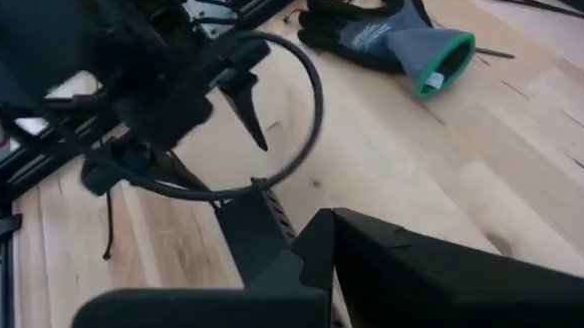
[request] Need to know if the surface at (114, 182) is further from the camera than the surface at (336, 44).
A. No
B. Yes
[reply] A
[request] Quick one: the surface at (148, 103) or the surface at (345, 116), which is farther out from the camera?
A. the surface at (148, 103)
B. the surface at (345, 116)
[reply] B
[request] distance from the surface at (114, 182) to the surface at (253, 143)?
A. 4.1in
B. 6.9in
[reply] B
